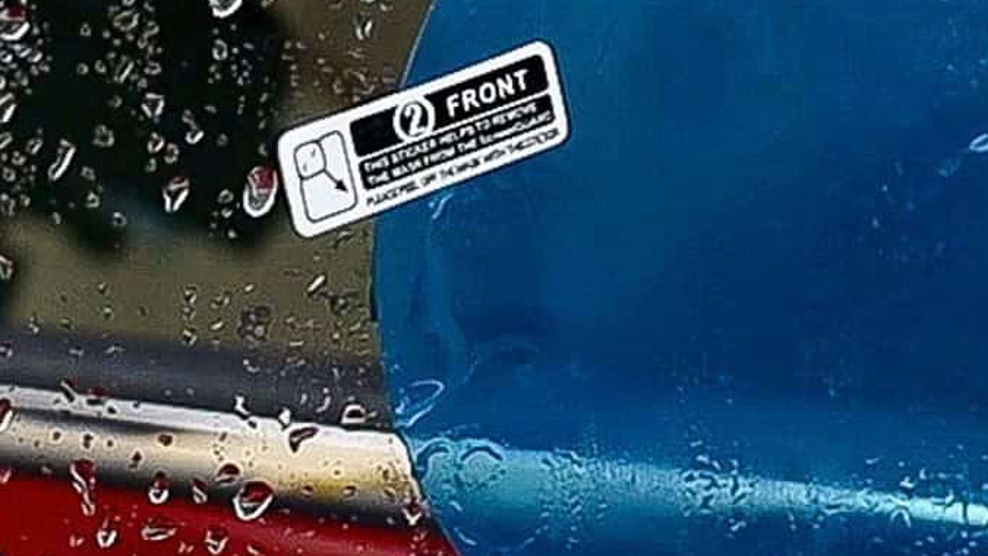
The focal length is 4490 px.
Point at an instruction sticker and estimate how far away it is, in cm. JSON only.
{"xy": [425, 139], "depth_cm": 41.6}
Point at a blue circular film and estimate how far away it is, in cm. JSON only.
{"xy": [810, 221], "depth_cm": 43.7}
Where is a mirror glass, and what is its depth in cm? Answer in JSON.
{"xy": [691, 190], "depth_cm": 43.0}
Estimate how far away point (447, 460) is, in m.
0.43
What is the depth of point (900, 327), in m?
0.44
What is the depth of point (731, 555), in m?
0.44
